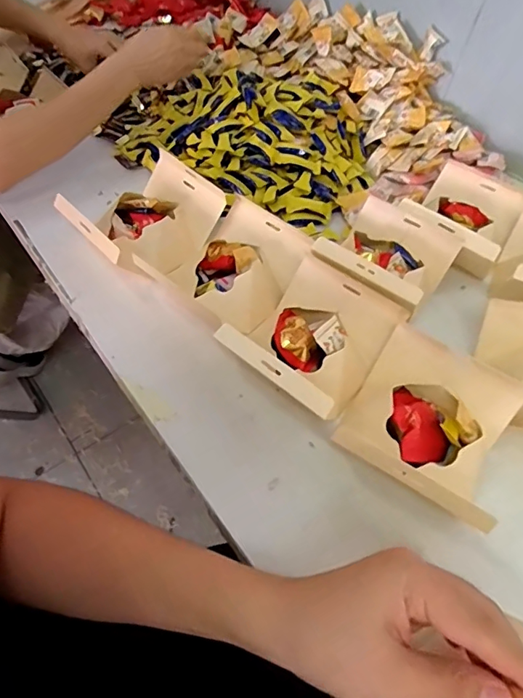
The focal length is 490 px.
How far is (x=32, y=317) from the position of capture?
106.9 cm

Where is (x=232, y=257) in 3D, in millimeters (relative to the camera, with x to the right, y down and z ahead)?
(-33, -104, 544)

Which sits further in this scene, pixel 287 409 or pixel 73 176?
pixel 73 176

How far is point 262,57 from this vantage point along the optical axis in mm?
896

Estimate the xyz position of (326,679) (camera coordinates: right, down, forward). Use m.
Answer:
(0.035, 0.183, 0.294)

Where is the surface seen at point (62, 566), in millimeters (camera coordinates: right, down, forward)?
(-151, 162, 372)

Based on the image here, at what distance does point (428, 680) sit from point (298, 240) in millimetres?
421

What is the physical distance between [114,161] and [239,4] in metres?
0.536

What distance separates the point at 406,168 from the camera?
748 mm

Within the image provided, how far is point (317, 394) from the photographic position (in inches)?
17.14

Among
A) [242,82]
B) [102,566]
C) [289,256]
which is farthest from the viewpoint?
[242,82]

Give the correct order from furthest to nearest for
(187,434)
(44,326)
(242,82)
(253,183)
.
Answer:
(44,326), (242,82), (253,183), (187,434)

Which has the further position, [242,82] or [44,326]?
[44,326]

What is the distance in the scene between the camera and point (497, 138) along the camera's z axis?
2.539ft

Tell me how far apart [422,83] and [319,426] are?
636 mm

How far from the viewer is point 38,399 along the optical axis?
4.042 ft

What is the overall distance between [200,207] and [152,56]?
245 mm

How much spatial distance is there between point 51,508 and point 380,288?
1.227 ft

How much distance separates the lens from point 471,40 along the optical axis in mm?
744

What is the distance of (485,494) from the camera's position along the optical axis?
1.546ft

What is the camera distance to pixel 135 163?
2.303ft

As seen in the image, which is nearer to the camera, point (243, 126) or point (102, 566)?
point (102, 566)

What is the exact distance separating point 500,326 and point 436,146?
35.5 cm
